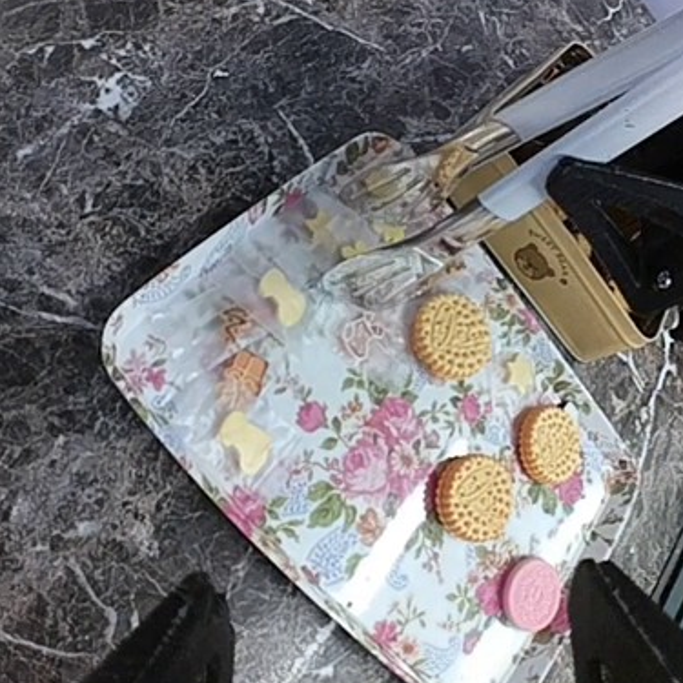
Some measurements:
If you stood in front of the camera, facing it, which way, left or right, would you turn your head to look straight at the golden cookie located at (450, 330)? left
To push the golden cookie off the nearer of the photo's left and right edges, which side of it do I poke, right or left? left
